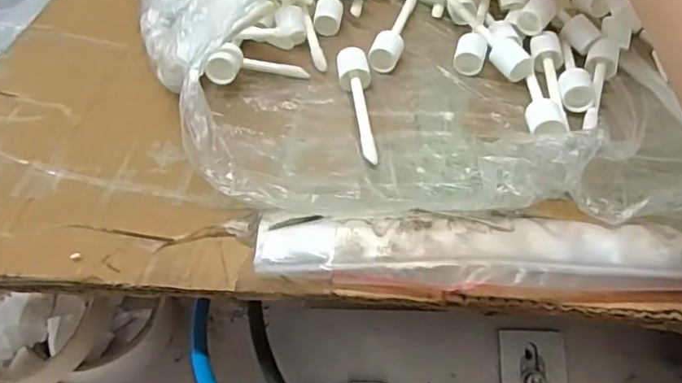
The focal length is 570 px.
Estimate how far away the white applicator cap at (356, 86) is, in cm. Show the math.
Edges: (354, 46), (371, 167)
Real span ≈ 6.9 cm
Apparent span = sqrt((371 - 354)^2 + (167 - 46)^2) = 122 px
Depth = focal length * real span / apparent span = 570 * 6.9 / 122 = 32.2 cm
